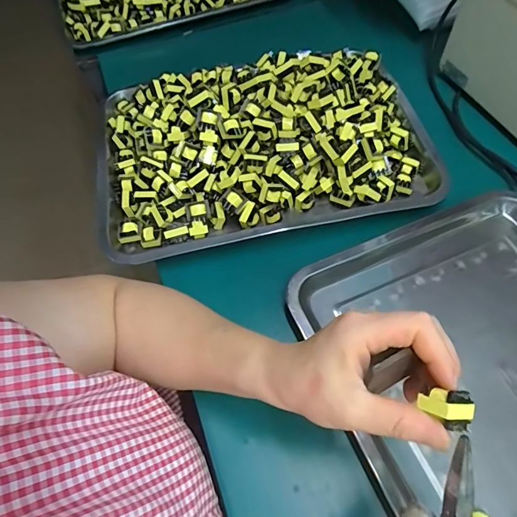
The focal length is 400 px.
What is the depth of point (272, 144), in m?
0.43
